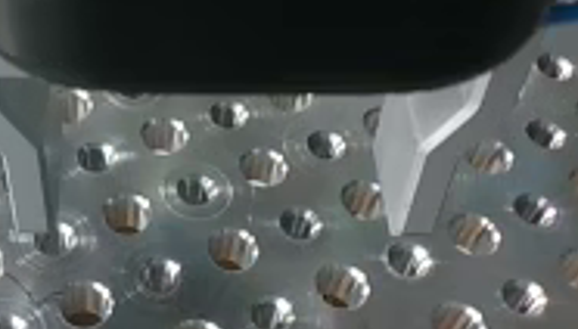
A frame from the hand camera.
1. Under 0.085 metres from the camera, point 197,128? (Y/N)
N.
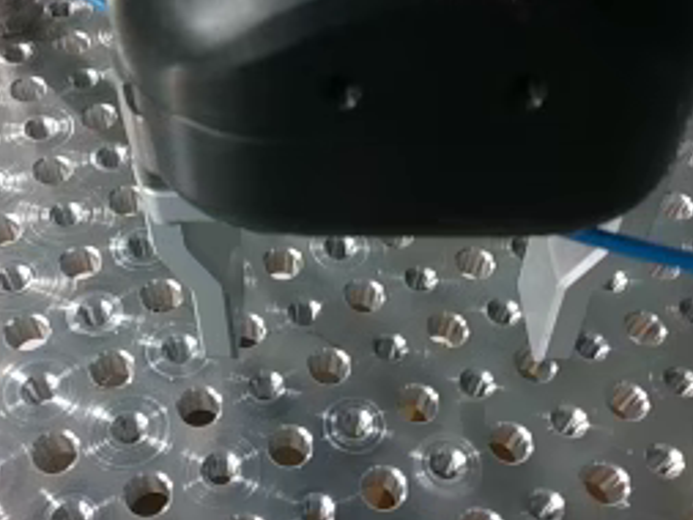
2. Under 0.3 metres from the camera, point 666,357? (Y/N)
Y.
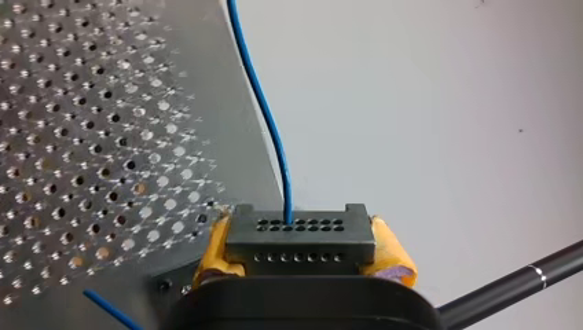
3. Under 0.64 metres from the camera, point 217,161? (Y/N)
Y.
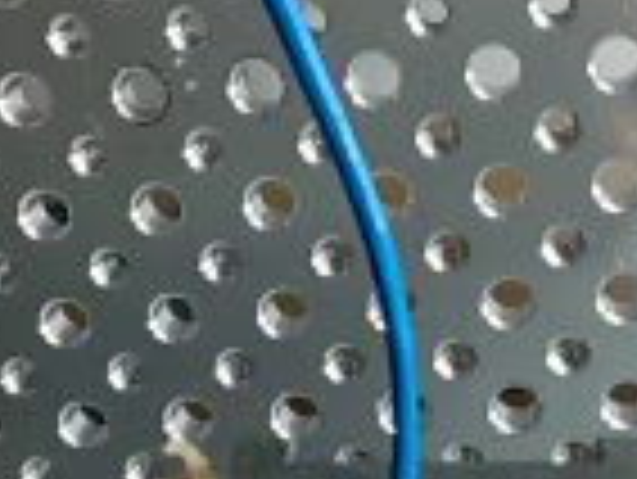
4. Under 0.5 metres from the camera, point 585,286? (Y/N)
Y.
